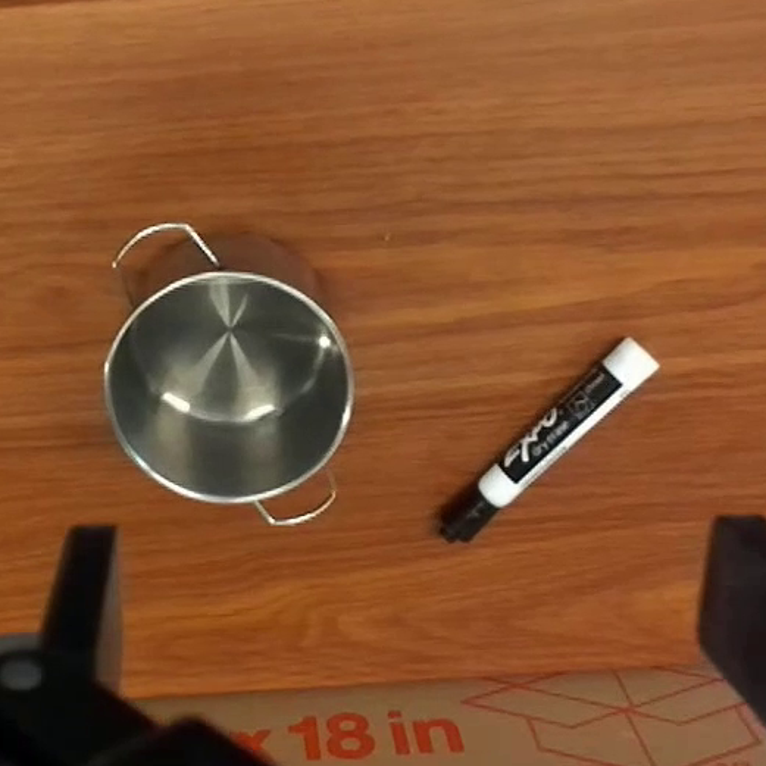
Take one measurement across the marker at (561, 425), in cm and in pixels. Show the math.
True size ≈ 12.5 cm
Edge pixels: (441, 536), (644, 350)
Size in pixels = sqrt((644 - 441)^2 + (536 - 350)^2) = 275 px
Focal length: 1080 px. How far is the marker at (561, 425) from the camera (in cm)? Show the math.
Distance = focal length * true size / size in pixels = 1080 * 12.5 / 275 = 49.1 cm
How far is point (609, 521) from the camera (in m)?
0.514
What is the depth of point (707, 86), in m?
0.426
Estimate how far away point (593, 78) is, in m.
0.425
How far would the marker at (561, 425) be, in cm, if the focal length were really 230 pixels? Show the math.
Distance = focal length * true size / size in pixels = 230 * 12.5 / 275 = 10.5 cm
